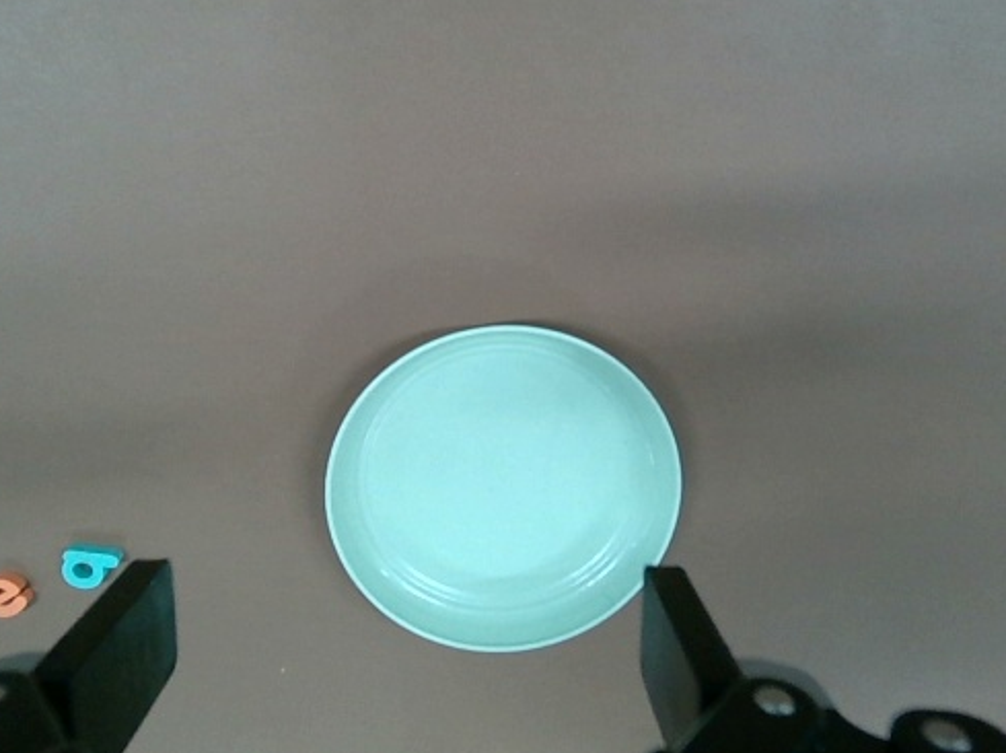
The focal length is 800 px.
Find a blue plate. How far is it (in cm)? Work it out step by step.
Location: (507, 470)
Edges: (381, 610), (624, 367)
Span in pixels = √((624 − 381)² + (610 − 367)²) = 344 px
Real span ≈ 19.8 cm
Depth = focal length × real span / span in pixels = 800 × 19.8 / 344 = 46.0 cm
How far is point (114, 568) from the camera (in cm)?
46.7
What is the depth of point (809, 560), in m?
0.484
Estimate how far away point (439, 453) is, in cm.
45.5
